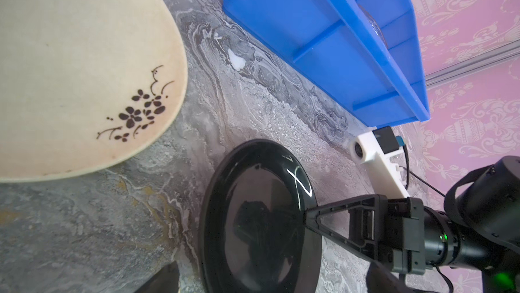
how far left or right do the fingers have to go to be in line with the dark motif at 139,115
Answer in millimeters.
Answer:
90 millimeters left.
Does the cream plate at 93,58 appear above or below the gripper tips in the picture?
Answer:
Above.
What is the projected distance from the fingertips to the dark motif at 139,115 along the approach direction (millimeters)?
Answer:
69 millimeters.
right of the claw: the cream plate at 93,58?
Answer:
No.
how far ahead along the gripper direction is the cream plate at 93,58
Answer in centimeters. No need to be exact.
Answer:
8 centimeters.
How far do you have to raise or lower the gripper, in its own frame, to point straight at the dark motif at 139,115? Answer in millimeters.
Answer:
55 millimeters up.
